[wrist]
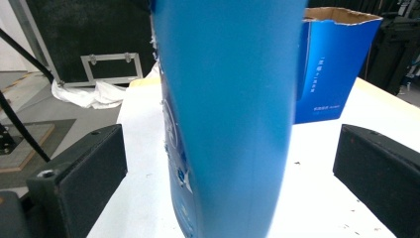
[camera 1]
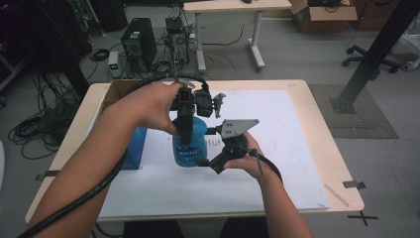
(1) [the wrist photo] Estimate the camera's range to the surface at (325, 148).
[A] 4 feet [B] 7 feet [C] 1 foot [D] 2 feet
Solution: C
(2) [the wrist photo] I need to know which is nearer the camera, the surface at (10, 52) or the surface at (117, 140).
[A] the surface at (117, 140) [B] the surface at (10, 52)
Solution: A
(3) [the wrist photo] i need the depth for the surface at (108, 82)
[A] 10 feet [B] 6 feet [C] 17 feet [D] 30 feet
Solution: B
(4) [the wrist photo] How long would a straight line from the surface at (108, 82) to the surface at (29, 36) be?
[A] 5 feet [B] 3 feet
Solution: B
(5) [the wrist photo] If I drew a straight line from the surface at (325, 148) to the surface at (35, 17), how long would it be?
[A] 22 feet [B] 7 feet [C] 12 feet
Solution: B
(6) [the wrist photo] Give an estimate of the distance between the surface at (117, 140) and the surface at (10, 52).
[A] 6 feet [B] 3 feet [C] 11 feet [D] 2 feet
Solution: C
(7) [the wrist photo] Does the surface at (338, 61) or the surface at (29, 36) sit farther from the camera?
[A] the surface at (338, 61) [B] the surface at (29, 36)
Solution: B
